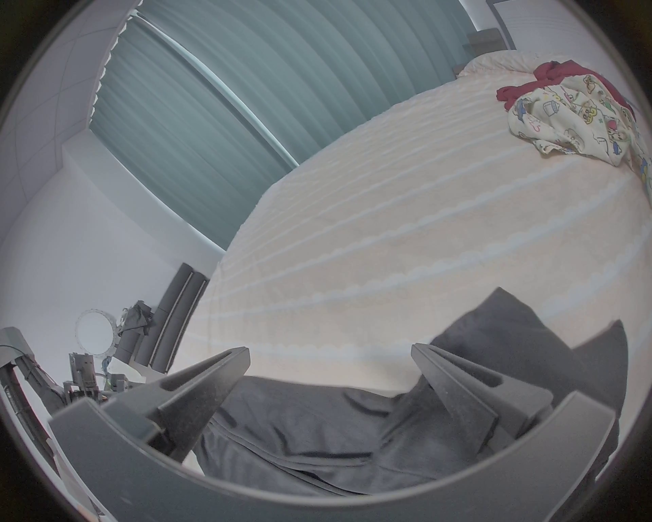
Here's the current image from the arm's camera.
* **the spot at pixel 242,252 vs the spot at pixel 295,320 depth delta (cm):** 39
* **depth reading for the spot at pixel 249,275 (cm):** 47
* **deeper object, the spot at pixel 474,196 vs the spot at pixel 222,213:** spot at pixel 222,213
* **depth of the spot at pixel 267,301 (cm):** 33
* **the spot at pixel 475,289 depth estimate (cm):** 13
* **Euclidean distance the spot at pixel 249,275 to the spot at pixel 242,252 (cm):** 22
